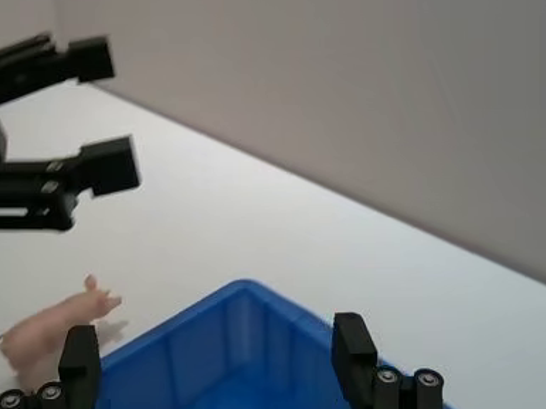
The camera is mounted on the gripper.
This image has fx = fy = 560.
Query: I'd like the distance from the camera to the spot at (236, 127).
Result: 69.7 centimeters
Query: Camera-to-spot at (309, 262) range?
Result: 50.7 centimeters
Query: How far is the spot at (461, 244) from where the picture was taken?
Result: 53.6 centimeters
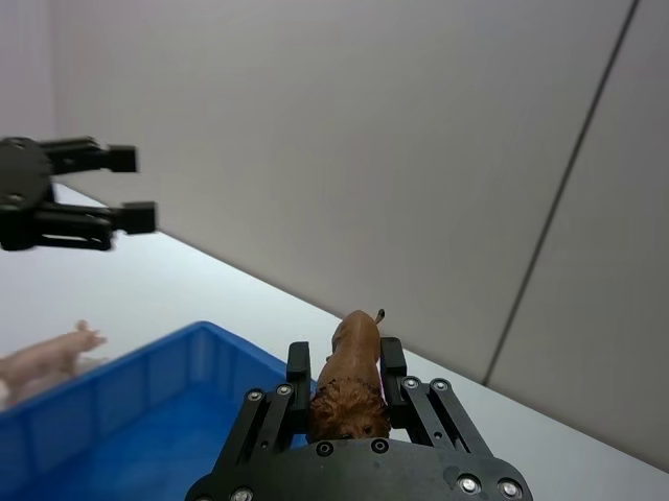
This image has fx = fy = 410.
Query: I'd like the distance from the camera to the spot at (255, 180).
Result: 64.2 centimeters
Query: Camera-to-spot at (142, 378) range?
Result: 36.2 centimeters
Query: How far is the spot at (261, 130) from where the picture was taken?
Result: 61.3 centimeters
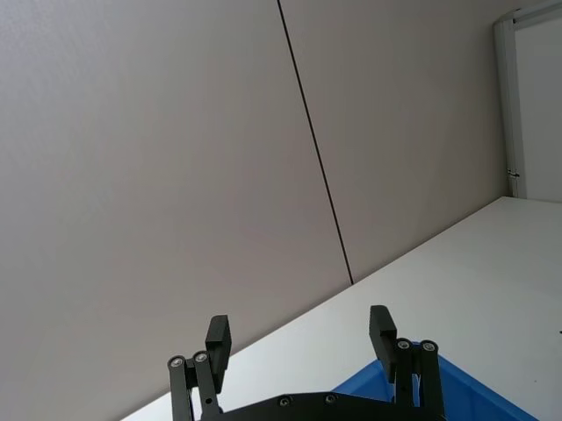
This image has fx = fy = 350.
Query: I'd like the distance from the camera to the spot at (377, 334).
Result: 16.0 centimeters
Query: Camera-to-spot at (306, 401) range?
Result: 11.8 centimeters
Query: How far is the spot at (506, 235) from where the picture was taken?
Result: 60.7 centimeters
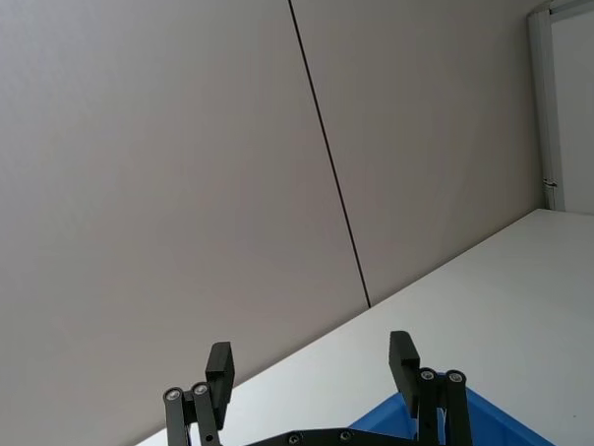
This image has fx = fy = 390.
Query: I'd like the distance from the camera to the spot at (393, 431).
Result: 31.3 centimeters
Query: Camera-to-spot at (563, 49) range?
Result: 60.3 centimeters
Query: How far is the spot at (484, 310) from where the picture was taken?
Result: 53.3 centimeters
